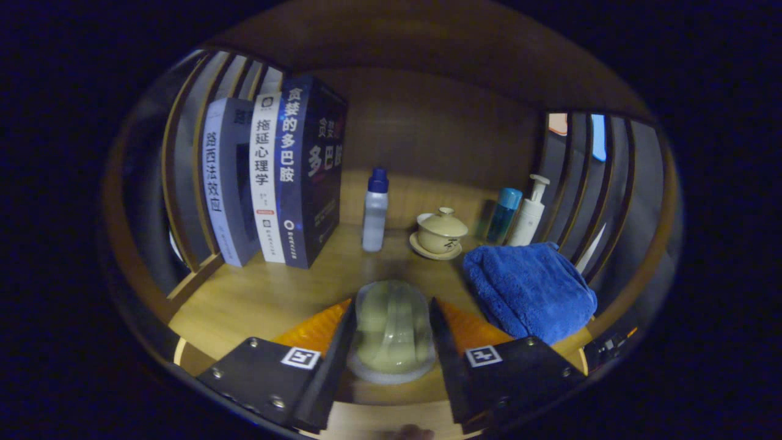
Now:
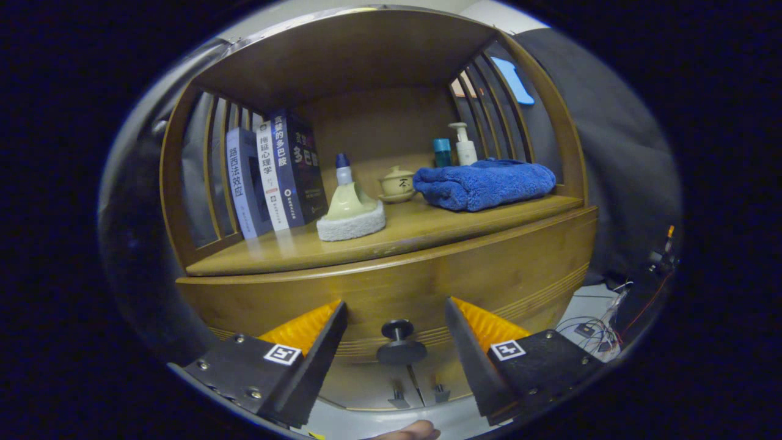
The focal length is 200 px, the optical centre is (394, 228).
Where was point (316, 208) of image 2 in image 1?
[326, 235]
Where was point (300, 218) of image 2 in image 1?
[303, 259]
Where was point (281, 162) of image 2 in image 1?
[284, 176]
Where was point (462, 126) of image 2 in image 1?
[544, 183]
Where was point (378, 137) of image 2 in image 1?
[436, 146]
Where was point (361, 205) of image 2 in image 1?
[411, 356]
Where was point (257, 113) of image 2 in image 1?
[275, 67]
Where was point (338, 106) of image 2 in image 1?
[397, 84]
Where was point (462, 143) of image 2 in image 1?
[532, 205]
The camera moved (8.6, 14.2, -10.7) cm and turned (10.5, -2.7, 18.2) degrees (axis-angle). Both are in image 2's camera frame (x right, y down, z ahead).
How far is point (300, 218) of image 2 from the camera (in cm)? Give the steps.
Match in image 1: (303, 259)
Lens distortion: too large to triangulate
Depth ≈ 32.8 cm
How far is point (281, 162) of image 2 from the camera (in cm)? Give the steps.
Match in image 1: (284, 176)
Lens distortion: too large to triangulate
Depth ≈ 29.6 cm
